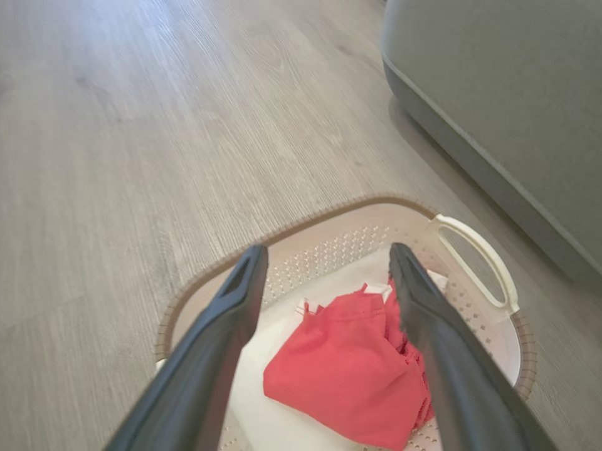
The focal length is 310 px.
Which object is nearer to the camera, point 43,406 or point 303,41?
point 43,406

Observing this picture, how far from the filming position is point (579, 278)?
0.351 m

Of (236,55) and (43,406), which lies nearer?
(43,406)

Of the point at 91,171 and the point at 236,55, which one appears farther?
the point at 236,55

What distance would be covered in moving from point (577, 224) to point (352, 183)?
318 millimetres

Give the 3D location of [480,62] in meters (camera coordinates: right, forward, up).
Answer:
(0.215, 0.337, 0.197)

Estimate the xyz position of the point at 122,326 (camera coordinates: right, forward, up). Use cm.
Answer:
(-23.1, 42.4, -13.1)

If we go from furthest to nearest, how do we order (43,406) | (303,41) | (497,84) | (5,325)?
1. (303,41)
2. (5,325)
3. (43,406)
4. (497,84)

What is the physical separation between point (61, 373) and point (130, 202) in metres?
0.249

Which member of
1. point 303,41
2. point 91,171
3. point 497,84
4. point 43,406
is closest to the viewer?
point 497,84

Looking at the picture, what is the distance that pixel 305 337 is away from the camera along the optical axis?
319mm

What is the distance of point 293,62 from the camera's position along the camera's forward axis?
0.676 meters

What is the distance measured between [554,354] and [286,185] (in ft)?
1.532

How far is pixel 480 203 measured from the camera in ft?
1.605

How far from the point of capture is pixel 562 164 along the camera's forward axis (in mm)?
298

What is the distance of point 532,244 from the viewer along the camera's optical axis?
1.479 feet

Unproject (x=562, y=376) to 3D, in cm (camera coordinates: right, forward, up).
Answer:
(34.8, 36.6, -20.4)

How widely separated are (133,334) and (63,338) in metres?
0.089

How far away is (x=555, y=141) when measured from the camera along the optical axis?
0.294m

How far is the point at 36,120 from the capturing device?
0.608m

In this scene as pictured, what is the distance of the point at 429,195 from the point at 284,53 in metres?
0.472

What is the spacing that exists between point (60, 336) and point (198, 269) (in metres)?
0.185

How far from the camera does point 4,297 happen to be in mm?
450
